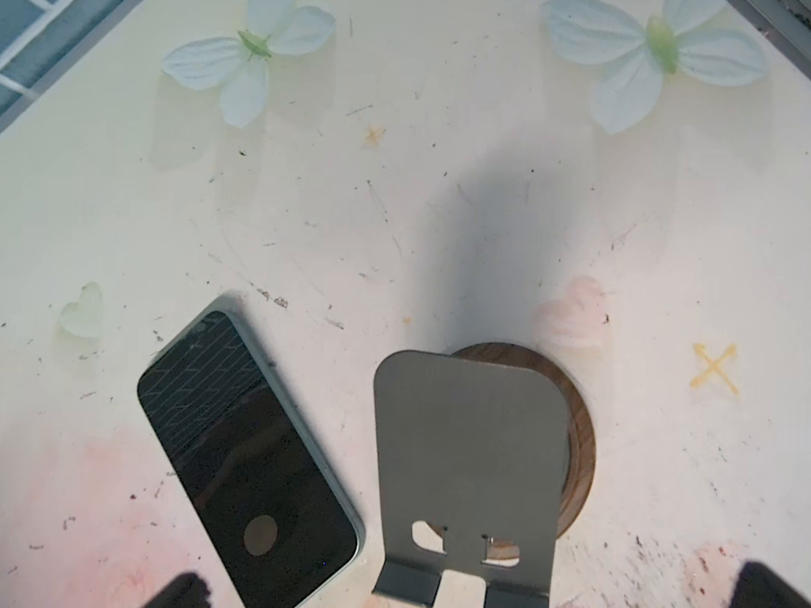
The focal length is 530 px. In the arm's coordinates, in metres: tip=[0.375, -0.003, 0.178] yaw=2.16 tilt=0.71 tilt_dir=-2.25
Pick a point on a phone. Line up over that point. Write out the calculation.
Phone: at (279, 520)
Going straight down, the gripper lands at: (529, 502)
Error right in the image ≈ -0.136 m
Error up in the image ≈ -0.021 m
Image right, in the arm's axes = (cos(yaw), sin(yaw)) = (cos(2.16), sin(2.16)) = (-0.556, 0.831)
Image up, in the arm's axes = (-sin(yaw), cos(yaw)) = (-0.831, -0.556)
Move = error right × image right + error up × image up = -0.136 × (-0.556, 0.831) + (-0.021) × (-0.831, -0.556) = (0.093, -0.101) m
New position = tip + move = (0.375, -0.003) + (0.093, -0.101) = (0.468, -0.104) m
Distance to move = √(0.093² + (-0.101)²) = 0.137 m
Lined up before moving (within 0.02 m)? 0.137 ≥ 0.02, so no
